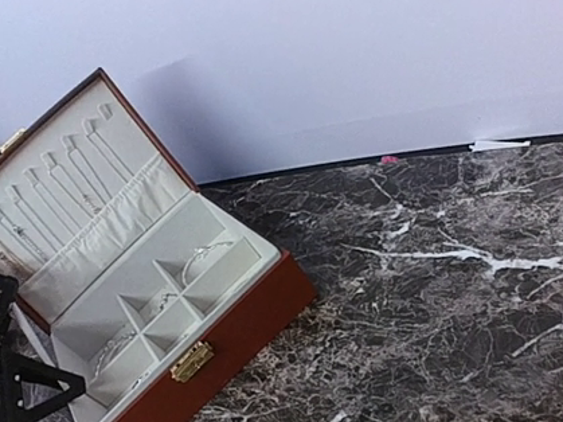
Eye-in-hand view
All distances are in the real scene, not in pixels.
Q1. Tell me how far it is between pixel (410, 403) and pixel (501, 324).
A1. About 8.6 cm, straight-line.

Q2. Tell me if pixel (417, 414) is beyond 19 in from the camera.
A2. Nope.

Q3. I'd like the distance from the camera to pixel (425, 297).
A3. The camera is 34.1 cm from pixel (425, 297).

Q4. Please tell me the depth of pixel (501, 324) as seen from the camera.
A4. About 29.2 cm.

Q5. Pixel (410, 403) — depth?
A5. The depth is 28.4 cm.

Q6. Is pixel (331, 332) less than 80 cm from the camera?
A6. Yep.

